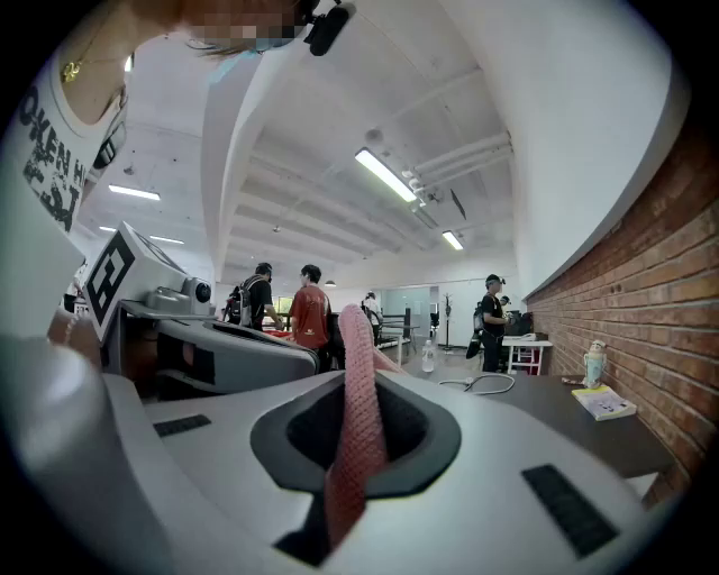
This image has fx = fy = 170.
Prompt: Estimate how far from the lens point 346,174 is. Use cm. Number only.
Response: 260.3

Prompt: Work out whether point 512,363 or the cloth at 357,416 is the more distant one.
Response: point 512,363

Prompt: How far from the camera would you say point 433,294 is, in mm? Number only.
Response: 5660

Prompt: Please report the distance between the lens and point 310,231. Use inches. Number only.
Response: 180.0

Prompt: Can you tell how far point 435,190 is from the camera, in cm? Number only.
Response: 234.6

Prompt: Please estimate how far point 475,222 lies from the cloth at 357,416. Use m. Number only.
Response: 4.402

